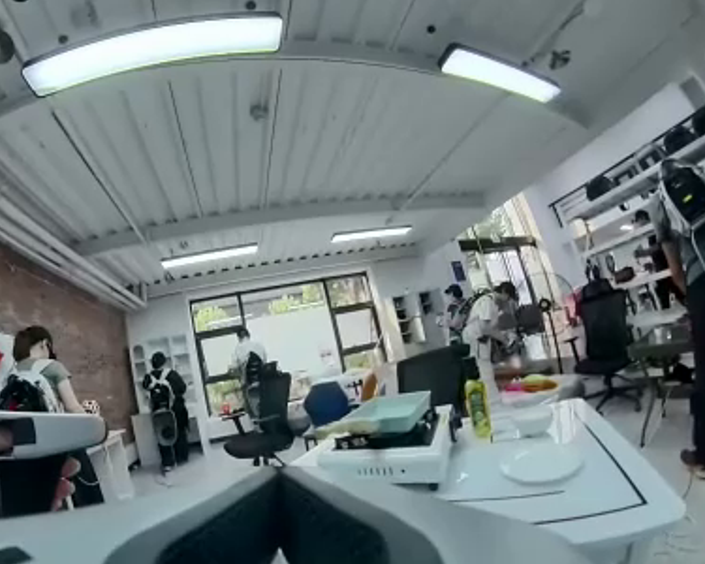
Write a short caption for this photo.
Several people wearing backpacks work around a bright room with a white ceiling and office chairs.
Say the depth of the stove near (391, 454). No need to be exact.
Approximately 0.5 metres.
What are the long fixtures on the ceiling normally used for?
Lighting the room
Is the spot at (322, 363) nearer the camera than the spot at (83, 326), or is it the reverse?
The spot at (83, 326).
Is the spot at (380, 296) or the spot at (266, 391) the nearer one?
The spot at (266, 391).
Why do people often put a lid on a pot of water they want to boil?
To trap heat so it boils faster
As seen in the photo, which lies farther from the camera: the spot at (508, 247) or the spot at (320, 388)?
The spot at (508, 247).
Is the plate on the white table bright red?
No, it's white.
